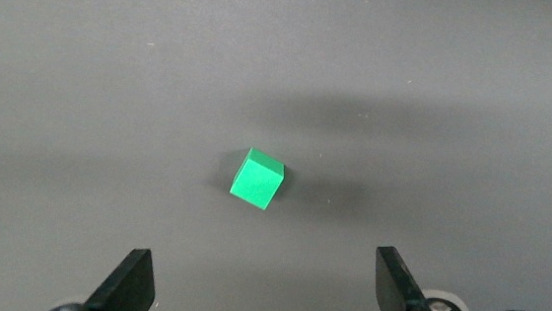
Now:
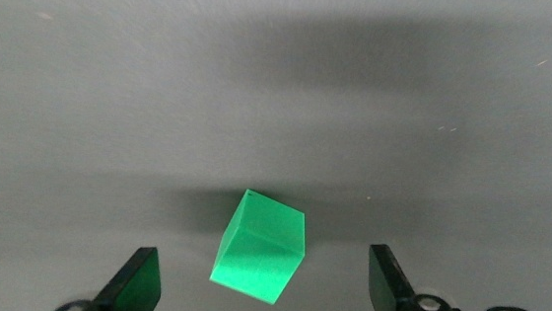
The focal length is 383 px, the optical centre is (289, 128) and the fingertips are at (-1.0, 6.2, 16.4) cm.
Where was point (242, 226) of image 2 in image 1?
[249, 160]
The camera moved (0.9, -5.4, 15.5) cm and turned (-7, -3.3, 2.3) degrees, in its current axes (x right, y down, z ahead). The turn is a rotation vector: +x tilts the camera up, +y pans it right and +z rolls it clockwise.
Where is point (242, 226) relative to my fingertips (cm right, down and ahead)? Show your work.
Same point in image 1: (249, 160)
Lens distortion: small
Without the rotation = (249, 160) rotated by (7, 3.3, -2.3) degrees = (272, 114)
Shift in y = 114 - 226 = -112 px
Pixels from centre = 114 - 128 = -14 px
Depth = (focal length * move down - pixels from centre * move ahead) / shift = (383 * (-5.4) - (-14) * 15.5) / (-112) = (-2068.2 - (-217)) / (-112) = -1851.2 / (-112) = 16.5 cm
Right of the camera = (x - centre x) * depth / focal length = (242 - 289) * 16.5 / 383 = -2.0 cm
Down from the camera = (y - centre y) * depth / focal length = (226 - 128) * 16.5 / 383 = 4.2 cm
Offset = (right, down, depth) - fingertips = (-2.0, 4.2, 16.5) - (-1.0, 6.2, 16.4) = (-1.0, -2.0, 0.1) cm
If I closed now, would that point be between the fingertips? no
